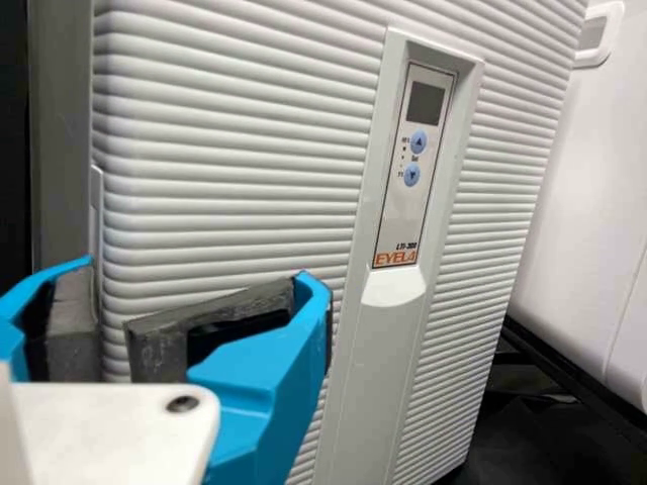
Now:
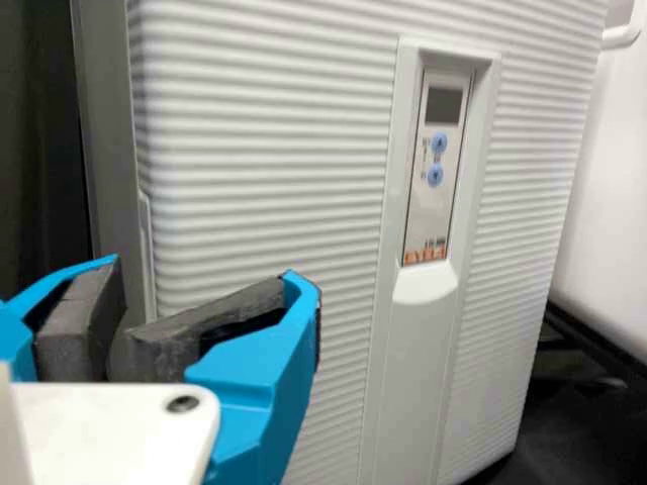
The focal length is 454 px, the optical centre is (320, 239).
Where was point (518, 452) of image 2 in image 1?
[468, 464]
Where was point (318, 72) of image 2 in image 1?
[302, 51]
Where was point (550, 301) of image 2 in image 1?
[508, 314]
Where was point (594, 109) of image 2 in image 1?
[563, 125]
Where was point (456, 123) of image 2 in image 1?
[436, 123]
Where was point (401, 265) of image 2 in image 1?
[372, 267]
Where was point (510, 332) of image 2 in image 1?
[470, 342]
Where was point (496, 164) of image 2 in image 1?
[471, 170]
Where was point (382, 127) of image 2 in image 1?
[364, 120]
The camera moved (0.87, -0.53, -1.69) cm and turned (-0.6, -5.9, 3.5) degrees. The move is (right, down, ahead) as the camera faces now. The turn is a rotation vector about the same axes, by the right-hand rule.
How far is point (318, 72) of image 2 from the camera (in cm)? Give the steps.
Same point in image 1: (302, 51)
Lens distortion: small
Without the rotation = (302, 51) rotated by (0.6, 5.9, -3.5) degrees = (337, 45)
Parallax in y = 45 - 72 = -27 px
Pixels from centre = 45 - 239 = -194 px
Depth = (focal length · move down - pixels from centre · move ahead) / parallax = (454 · (-0.53) - (-194) · (-1.69)) / (-27) = (-240.62 - 327.86) / (-27) = -568.48 / (-27) = 21.1 cm
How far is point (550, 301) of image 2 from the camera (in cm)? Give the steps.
Same point in image 1: (508, 314)
Lens distortion: small
Without the rotation = (508, 314) rotated by (0.6, 5.9, -3.5) degrees = (569, 299)
Parallax in x = 569 - 550 = 19 px
Pixels from centre = 569 - 320 = 249 px
Depth = (focal length · move right - pixels from centre · move ahead) / parallax = (454 · 0.87 - 249 · (-1.69)) / 19 = (394.98 - (-420.81)) / 19 = 815.79 / 19 = 42.9 cm
